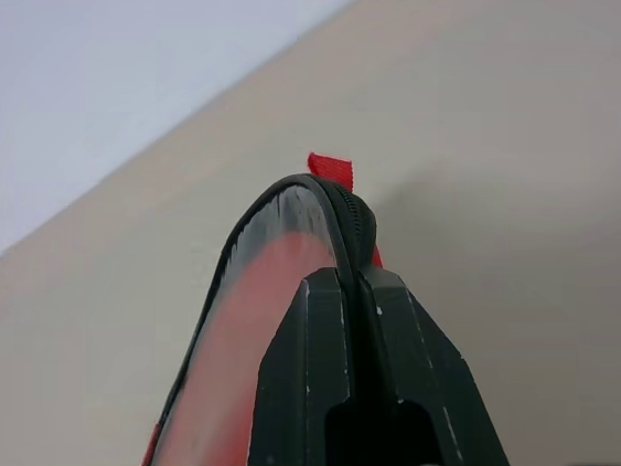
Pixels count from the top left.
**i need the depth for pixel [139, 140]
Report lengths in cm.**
Around 52.5 centimeters.

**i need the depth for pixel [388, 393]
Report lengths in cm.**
Around 6.1 centimeters.

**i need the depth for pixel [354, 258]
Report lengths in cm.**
Around 9.1 centimeters.

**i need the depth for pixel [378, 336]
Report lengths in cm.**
Around 6.8 centimeters.

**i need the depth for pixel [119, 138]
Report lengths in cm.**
Around 52.1 centimeters.

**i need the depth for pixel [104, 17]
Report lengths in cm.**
Around 42.5 centimeters.

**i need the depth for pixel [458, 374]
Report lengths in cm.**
Approximately 6.5 centimeters.

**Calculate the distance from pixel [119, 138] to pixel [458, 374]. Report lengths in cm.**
I get 54.0 centimeters.

